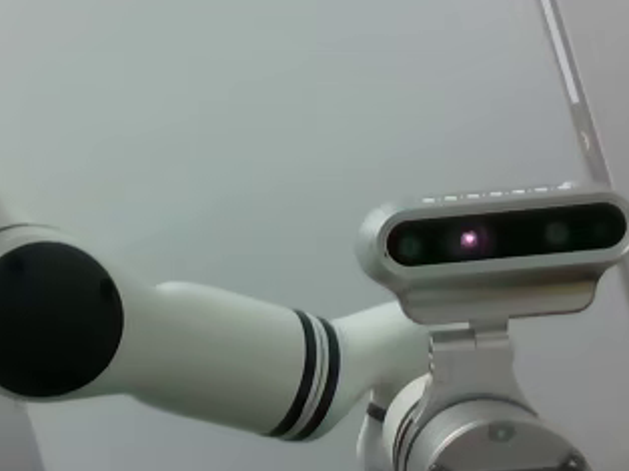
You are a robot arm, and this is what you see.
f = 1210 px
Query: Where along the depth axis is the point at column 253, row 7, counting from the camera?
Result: About 28.6 in from the camera.
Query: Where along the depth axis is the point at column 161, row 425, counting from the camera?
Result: About 29.3 in from the camera.
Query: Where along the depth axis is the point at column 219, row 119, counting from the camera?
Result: About 28.8 in from the camera.
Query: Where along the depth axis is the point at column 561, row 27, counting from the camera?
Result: About 27.6 in from the camera.
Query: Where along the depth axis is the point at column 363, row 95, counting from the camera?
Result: About 28.3 in from the camera.
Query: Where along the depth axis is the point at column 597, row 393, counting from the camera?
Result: About 27.7 in from the camera.
